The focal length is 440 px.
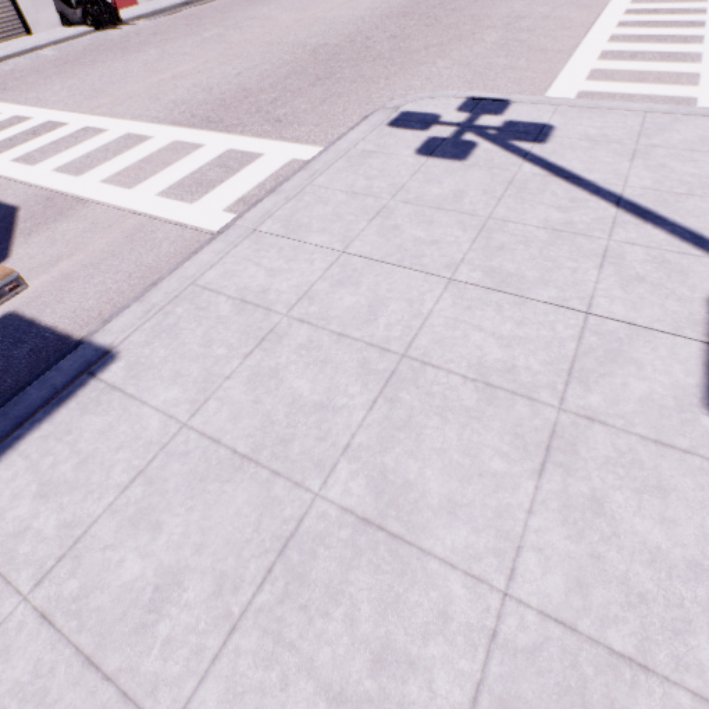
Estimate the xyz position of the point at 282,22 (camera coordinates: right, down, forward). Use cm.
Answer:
(-260, -1192, 1540)

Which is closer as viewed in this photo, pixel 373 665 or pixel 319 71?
pixel 373 665

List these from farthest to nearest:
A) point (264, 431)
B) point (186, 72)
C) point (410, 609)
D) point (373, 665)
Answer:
point (186, 72), point (264, 431), point (410, 609), point (373, 665)

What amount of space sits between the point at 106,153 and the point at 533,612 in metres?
9.67

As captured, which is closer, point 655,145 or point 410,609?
point 410,609

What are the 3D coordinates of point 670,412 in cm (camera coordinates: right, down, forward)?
(225, 40, 332)

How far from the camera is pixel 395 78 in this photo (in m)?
9.90

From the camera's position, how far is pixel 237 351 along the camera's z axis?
4012 millimetres

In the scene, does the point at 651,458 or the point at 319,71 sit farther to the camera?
the point at 319,71

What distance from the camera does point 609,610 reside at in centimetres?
251

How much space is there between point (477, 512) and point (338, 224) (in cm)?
368

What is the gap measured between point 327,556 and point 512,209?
4377 millimetres

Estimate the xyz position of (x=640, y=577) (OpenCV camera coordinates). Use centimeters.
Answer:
(158, 124, 261)

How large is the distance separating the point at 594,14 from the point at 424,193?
37.7 ft

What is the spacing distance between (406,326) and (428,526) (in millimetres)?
1819

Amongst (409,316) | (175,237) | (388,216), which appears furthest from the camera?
(175,237)

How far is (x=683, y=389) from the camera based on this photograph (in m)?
3.44

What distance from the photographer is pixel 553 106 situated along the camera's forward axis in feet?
24.1

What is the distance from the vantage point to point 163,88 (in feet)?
36.0

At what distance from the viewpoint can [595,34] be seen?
11.0 m

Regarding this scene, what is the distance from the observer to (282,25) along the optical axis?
1507cm

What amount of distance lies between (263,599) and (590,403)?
8.62 feet

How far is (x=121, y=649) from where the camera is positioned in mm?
2488
